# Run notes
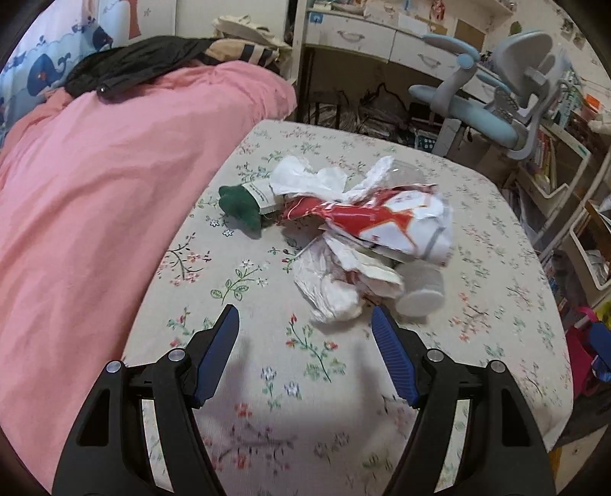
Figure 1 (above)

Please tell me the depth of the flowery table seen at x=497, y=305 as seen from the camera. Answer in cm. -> 18.0
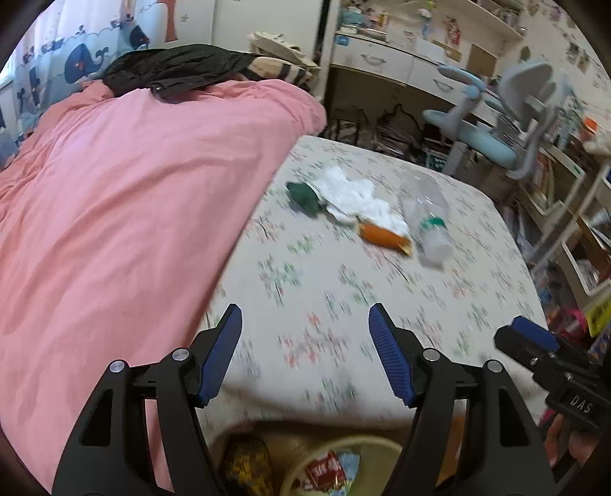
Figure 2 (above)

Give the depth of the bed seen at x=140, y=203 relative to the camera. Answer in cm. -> 19.2
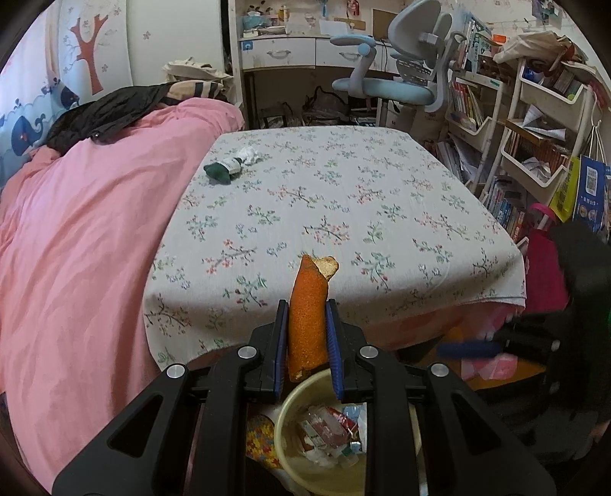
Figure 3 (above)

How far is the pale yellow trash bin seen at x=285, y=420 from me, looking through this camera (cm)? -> 26.5
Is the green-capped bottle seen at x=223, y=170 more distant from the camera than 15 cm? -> Yes.
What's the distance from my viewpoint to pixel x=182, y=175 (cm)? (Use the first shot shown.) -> 22.6
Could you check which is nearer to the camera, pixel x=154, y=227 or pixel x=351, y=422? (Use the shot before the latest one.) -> pixel x=351, y=422
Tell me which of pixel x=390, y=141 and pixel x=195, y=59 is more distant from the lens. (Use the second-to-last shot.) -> pixel x=390, y=141
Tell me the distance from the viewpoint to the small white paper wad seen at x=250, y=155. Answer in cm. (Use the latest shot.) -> 40.6
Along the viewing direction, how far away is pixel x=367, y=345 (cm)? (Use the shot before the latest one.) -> 18.7
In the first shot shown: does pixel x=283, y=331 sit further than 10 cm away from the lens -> Yes.
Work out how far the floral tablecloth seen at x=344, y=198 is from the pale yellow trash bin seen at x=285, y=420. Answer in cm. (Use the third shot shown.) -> 32.5
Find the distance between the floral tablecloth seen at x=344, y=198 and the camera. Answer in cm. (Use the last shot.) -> 31.9
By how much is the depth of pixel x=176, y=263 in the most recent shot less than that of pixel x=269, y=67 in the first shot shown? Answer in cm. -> 39.2
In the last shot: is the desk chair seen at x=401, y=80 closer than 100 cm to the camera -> Yes.
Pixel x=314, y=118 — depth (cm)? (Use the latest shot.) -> 146.5
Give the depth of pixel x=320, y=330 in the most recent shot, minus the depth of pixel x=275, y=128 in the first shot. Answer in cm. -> -24.7
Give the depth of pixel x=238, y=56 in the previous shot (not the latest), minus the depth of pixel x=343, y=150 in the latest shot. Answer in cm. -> 11.4
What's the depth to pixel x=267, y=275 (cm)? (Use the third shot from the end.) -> 17.6
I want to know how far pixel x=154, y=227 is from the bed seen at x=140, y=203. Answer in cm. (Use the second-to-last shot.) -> 3.7
